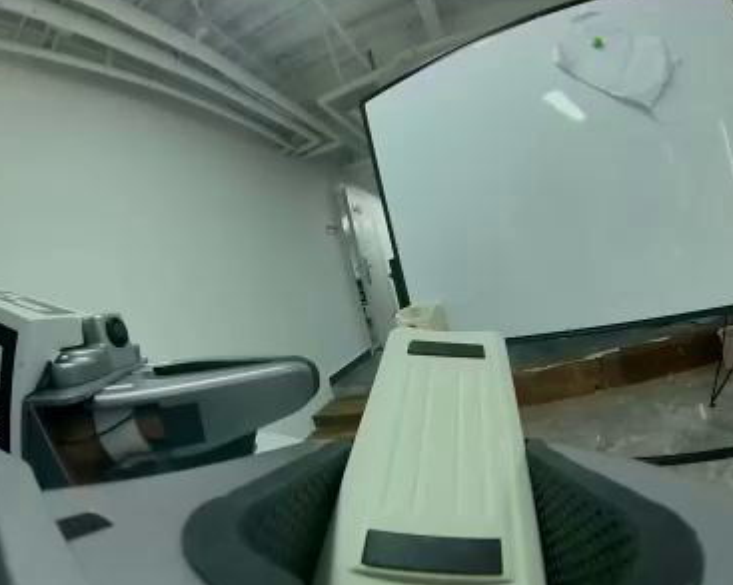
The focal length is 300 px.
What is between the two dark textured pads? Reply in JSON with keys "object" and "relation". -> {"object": "long cream object with two black strips", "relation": "between the two dark textured pads"}
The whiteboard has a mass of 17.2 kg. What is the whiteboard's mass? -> The whiteboard's mass is 17.2 kg.
What's the depth of pixel x=244, y=244 in this frame? I need it in mm. Number only. -> 2417
How far from the camera would you say pixel x=610, y=378 is? I need it in mm. Number only. -> 1592
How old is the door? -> Can't tell from the photo.
For the whiteboard at pixel x=596, y=210 and the point at pixel x=430, y=462, which is farther from the camera? -> whiteboard
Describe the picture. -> A long cream object with black strips sits between two dark gripper pads, in a room with a large whiteboard, a pale wall, a door and pipes along the ceiling.
